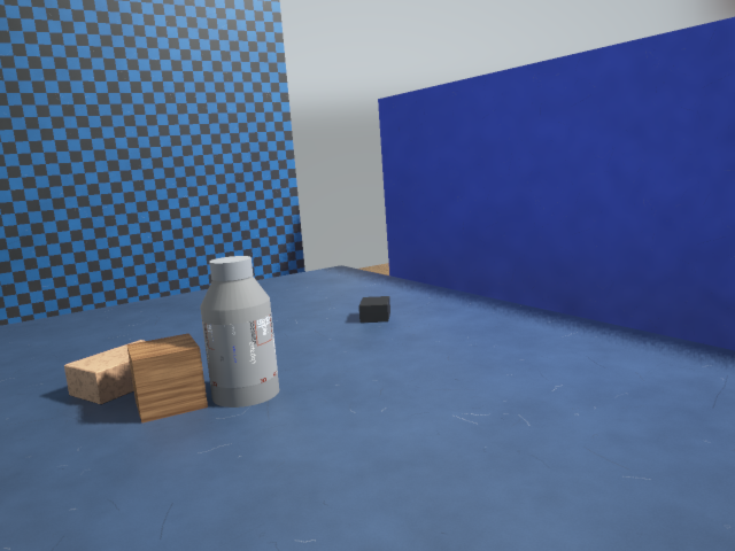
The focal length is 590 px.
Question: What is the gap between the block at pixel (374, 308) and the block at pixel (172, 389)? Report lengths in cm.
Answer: about 20.5 cm

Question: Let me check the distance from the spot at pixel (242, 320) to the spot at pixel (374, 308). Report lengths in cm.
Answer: about 22.6 cm

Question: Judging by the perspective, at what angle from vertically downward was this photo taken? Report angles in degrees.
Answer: about 79°

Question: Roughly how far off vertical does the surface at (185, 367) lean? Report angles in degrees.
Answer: about 0°

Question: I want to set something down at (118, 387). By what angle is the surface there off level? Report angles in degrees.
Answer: about 90°

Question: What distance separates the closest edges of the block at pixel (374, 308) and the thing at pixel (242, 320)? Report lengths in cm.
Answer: about 17.2 cm

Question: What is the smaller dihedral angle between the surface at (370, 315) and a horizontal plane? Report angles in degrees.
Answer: about 90°

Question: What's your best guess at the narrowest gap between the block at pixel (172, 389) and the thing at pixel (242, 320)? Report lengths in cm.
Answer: about 0.6 cm

